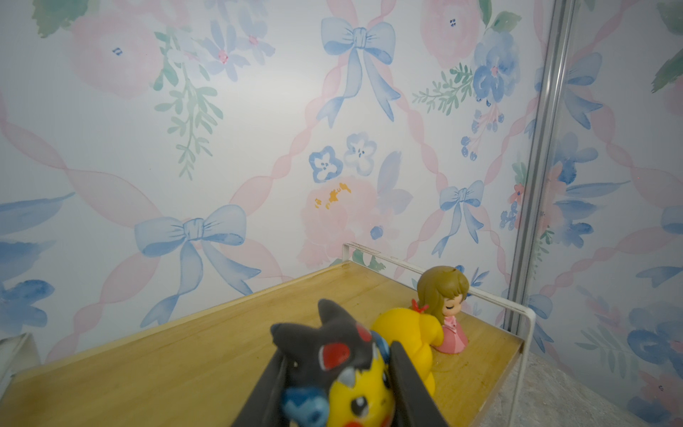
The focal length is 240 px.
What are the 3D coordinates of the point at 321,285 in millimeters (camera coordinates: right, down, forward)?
(-16, 69, 264)

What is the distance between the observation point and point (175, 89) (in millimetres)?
318

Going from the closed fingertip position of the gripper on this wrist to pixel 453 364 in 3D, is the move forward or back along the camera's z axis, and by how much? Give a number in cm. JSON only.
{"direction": "forward", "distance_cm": 6.8}

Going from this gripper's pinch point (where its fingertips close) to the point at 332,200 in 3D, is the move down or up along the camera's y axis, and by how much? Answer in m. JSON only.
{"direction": "up", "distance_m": 0.081}

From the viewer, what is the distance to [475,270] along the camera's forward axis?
0.639 meters

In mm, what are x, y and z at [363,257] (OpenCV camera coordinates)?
(56, 74, 489)

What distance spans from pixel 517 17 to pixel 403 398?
0.766m

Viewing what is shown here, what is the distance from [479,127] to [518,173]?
19.6cm

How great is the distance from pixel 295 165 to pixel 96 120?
0.823ft

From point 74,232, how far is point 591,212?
0.962m

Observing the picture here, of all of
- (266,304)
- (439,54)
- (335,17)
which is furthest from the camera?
(439,54)

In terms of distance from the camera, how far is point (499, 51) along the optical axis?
53.4 cm

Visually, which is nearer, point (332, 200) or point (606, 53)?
point (332, 200)

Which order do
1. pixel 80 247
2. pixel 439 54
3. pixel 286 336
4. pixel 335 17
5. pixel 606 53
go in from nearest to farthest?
pixel 286 336 → pixel 80 247 → pixel 335 17 → pixel 439 54 → pixel 606 53

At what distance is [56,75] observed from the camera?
0.886ft

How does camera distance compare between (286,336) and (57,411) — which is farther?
(57,411)

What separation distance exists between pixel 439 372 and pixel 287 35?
43.5 cm

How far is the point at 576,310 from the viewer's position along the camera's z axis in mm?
597

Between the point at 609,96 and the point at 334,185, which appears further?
the point at 609,96

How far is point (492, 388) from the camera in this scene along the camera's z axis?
0.146m

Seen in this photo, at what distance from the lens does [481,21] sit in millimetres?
501

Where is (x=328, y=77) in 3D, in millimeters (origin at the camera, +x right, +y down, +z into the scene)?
(-12, -221, 398)

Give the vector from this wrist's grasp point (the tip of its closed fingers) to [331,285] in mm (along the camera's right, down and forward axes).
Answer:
(-4, 18, 170)

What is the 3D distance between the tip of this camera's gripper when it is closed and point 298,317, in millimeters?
124

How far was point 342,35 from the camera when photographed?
1.299ft

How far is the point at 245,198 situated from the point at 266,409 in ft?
1.136

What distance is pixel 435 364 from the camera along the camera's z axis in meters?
0.162
